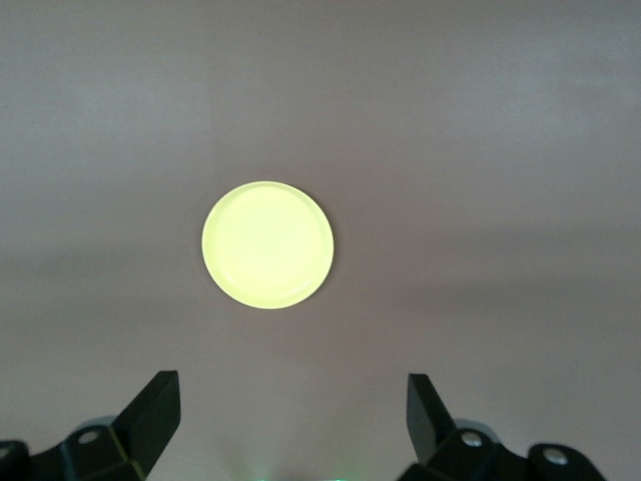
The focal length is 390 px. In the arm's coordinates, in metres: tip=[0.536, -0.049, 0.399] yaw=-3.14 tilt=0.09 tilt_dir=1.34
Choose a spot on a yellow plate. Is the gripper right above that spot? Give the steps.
Yellow plate: pixel (267, 241)
Going straight down, the gripper lands at: (317, 228)
Offset right in the picture ≈ -0.073 m
Offset up in the picture ≈ -0.019 m
Picture right, in the arm's axes = (cos(yaw), sin(yaw)) = (cos(-3.14), sin(-3.14)) = (-1.000, -0.002)
Picture up, in the arm's axes = (-sin(yaw), cos(yaw)) = (0.002, -1.000)
Move = offset right × picture right + offset up × picture up = -0.073 × (-1.000, -0.002) + (-0.019) × (0.002, -1.000) = (0.073, 0.019) m
Target = tip + move = (0.536, -0.049) + (0.073, 0.019) = (0.609, -0.030) m
Length of the move = √(0.073² + 0.019²) = 0.075 m
Lined up (within 0.02 m)? 0.075 ≥ 0.02, so no
